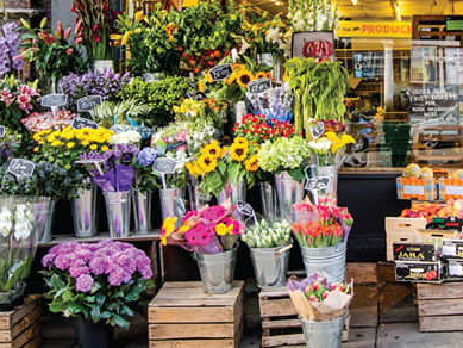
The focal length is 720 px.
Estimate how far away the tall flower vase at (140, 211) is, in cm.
522.7
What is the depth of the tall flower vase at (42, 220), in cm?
494.5
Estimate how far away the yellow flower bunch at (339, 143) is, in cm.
526.6
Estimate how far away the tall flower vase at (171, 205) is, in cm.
518.8
